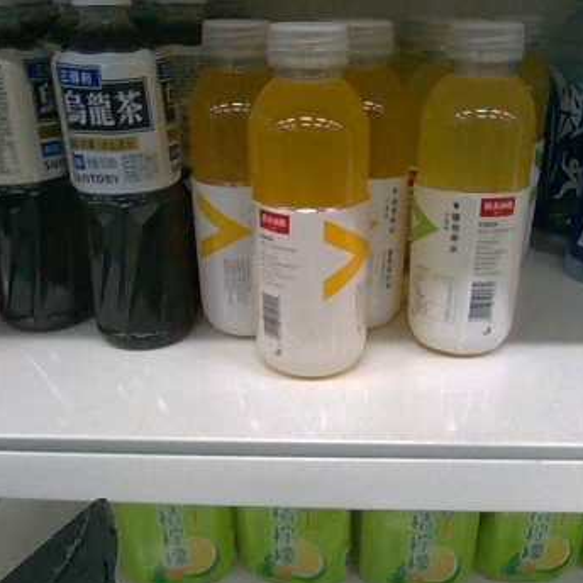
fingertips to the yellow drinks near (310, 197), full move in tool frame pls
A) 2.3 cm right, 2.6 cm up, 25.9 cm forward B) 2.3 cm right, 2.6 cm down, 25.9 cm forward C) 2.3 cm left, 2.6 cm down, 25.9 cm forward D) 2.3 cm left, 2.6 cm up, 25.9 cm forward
C
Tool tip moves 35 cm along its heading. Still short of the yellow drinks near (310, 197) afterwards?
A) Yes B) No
B
